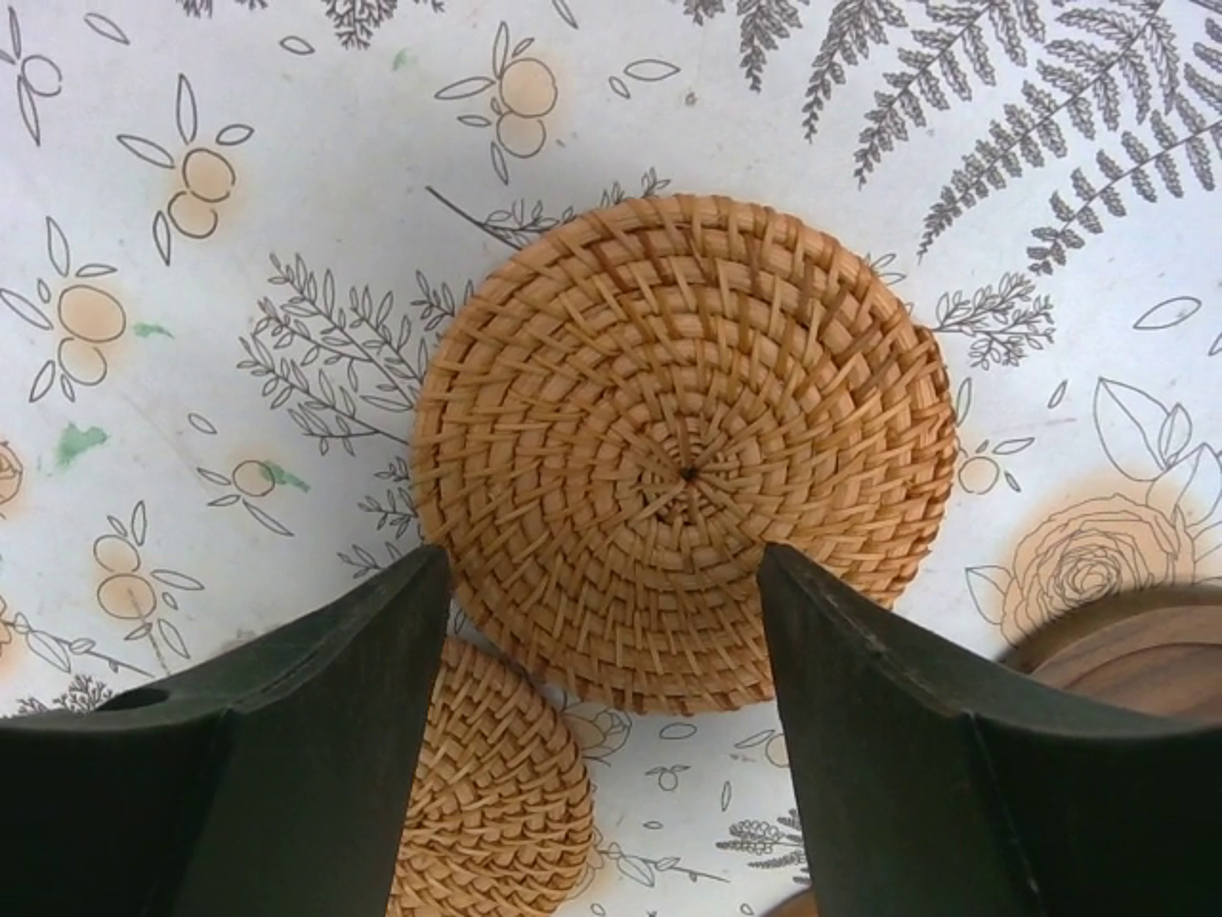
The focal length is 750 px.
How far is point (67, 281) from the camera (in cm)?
14.2
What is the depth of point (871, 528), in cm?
15.2
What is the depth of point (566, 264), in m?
0.14
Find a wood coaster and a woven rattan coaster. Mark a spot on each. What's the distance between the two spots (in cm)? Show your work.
Wood coaster: at (1138, 650), depth ≈ 15.9 cm
Woven rattan coaster: at (684, 383), depth ≈ 14.4 cm
Difference across the image ≈ 11.3 cm
Depth difference = 15.9 - 14.4 = 1.5 cm
Distance = √(difference across the image² + depth difference²) = √(11.3² + 1.5²) = 11.4 cm
